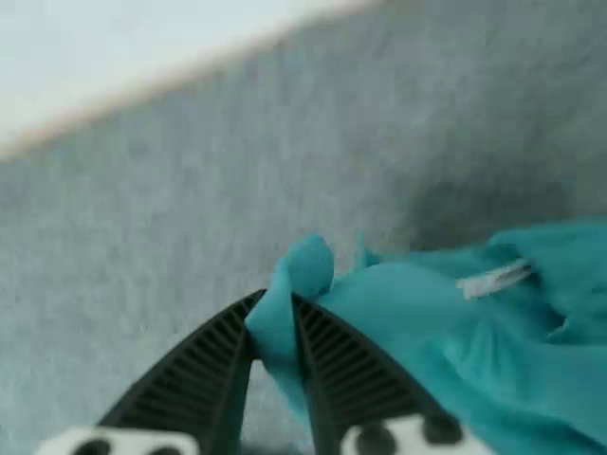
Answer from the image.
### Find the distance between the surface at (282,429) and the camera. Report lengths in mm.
274

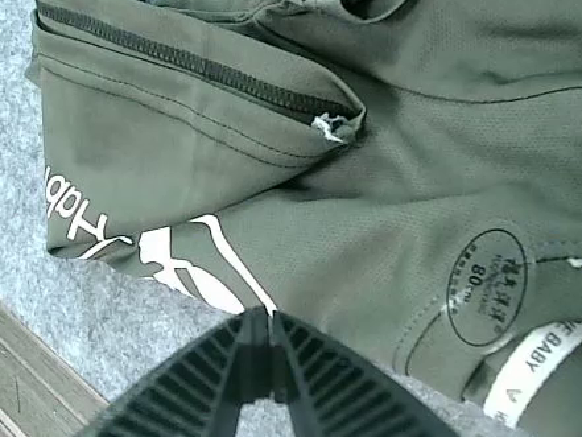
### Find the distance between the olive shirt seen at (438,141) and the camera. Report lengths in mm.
195

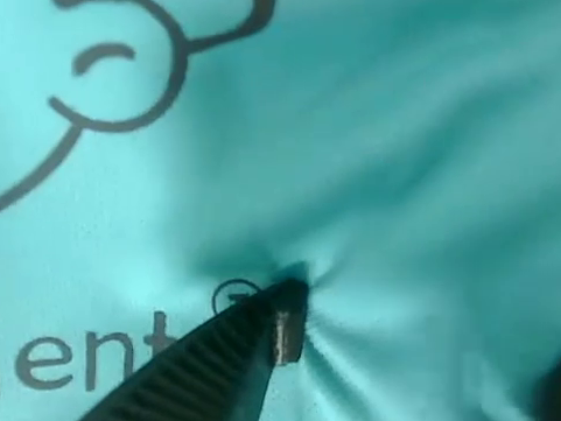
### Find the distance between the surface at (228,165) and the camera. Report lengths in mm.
107

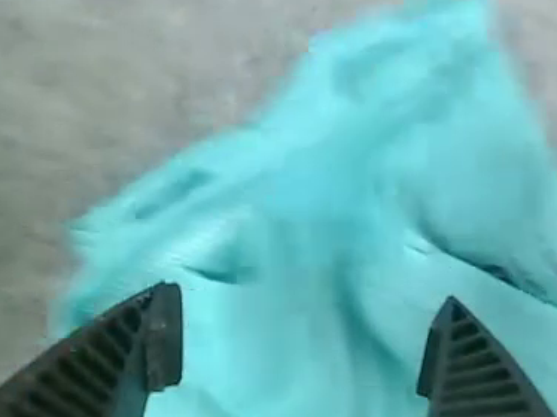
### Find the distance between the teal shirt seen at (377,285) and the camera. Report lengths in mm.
207

